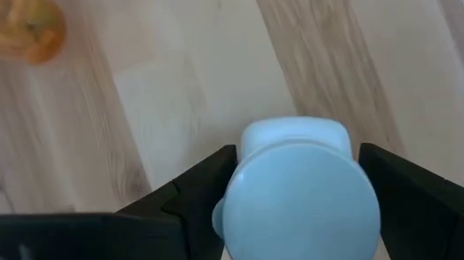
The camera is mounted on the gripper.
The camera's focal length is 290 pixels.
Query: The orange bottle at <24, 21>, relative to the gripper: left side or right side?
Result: left
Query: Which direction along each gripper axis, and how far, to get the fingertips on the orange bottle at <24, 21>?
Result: 5.0 inches left, 1.9 inches up and 1.7 inches forward
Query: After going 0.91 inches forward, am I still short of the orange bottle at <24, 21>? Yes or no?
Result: yes
